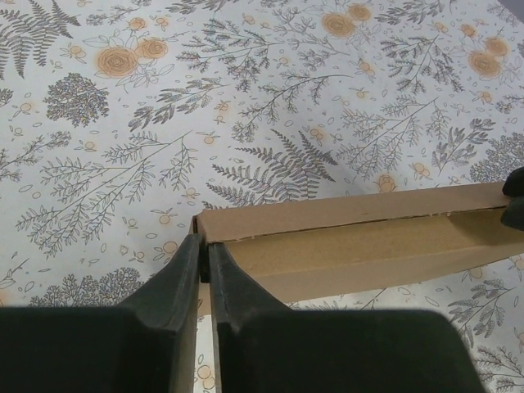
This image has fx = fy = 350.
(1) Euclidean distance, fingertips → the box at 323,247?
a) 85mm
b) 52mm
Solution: b) 52mm
